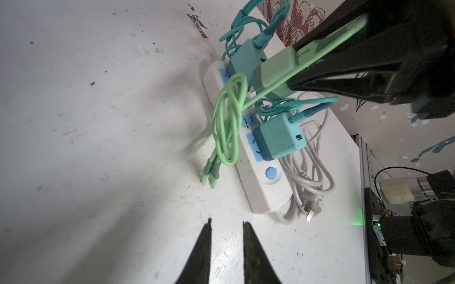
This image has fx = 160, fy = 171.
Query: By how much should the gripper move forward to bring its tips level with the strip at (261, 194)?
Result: 67 millimetres
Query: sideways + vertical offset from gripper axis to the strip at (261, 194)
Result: Right 38 millimetres / down 40 millimetres
